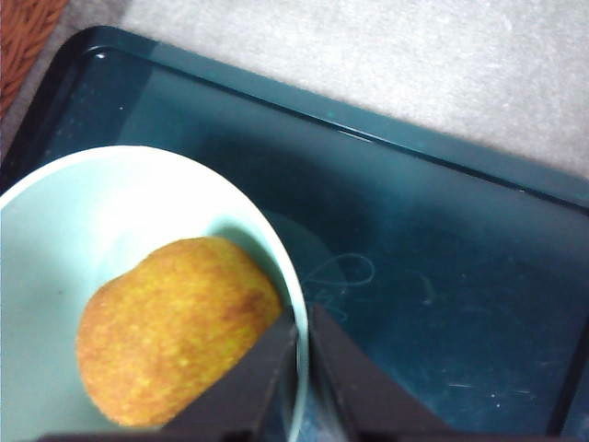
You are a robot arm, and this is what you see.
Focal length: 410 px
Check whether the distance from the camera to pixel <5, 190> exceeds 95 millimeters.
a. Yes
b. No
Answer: a
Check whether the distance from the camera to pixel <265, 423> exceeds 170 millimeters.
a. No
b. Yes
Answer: a
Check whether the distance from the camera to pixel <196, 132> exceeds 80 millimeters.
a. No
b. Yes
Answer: b
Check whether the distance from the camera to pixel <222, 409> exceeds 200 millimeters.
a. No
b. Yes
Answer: a
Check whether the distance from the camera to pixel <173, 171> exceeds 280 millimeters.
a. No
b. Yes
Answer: a
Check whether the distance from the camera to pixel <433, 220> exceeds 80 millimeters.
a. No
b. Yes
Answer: b
